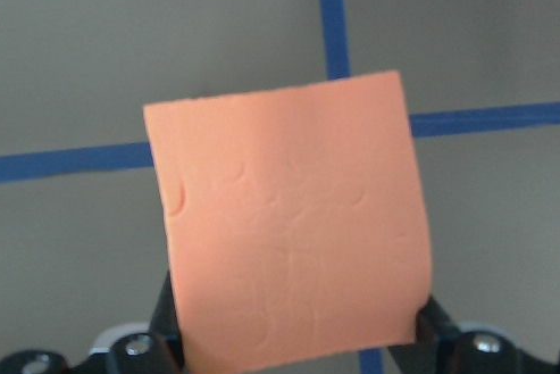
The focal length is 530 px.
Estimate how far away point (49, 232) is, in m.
0.198
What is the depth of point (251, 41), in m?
0.209
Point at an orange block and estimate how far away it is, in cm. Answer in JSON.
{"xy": [292, 193], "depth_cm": 12.3}
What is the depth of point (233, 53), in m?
0.208
